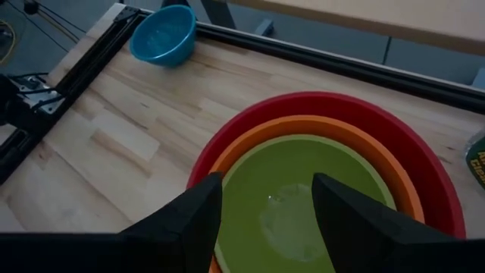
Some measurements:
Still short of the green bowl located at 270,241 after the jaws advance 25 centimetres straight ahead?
Nope
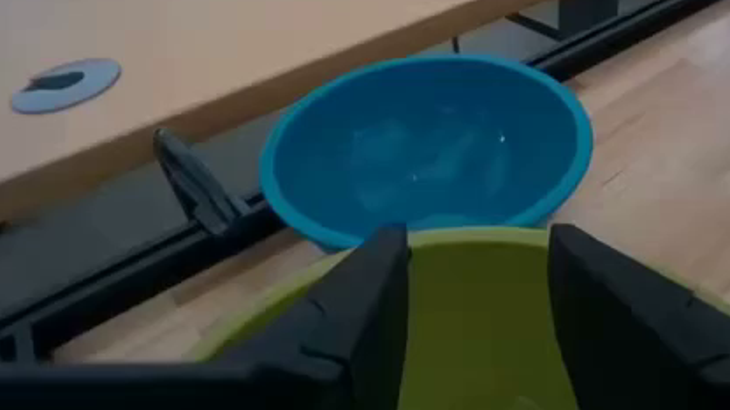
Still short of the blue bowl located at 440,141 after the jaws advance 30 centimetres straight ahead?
Nope
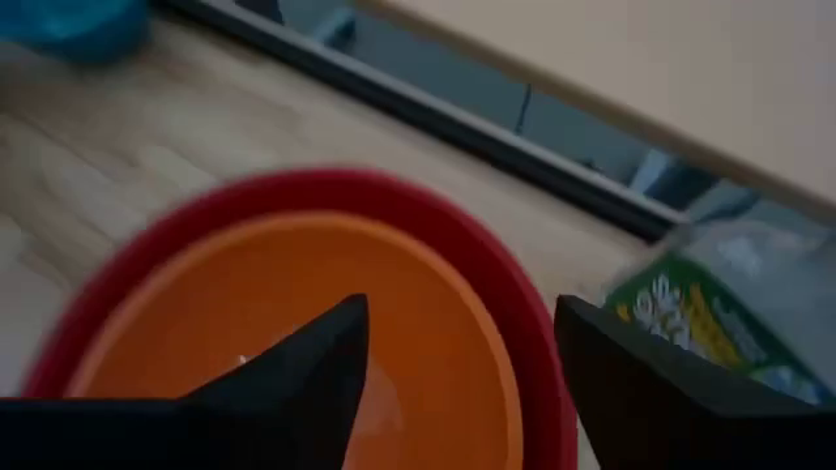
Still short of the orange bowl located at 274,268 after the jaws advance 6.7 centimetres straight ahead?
Yep
